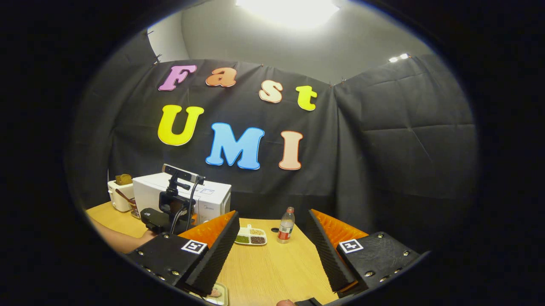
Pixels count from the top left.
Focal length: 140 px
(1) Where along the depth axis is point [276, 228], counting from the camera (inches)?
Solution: 25.2 inches
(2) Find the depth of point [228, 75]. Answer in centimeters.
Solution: 85.2 centimeters
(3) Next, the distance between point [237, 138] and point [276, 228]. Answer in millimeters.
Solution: 652 millimeters
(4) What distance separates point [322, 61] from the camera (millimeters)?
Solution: 1099 millimeters
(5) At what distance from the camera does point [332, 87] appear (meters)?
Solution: 1.029 meters
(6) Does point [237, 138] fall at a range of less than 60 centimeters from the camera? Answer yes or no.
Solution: no
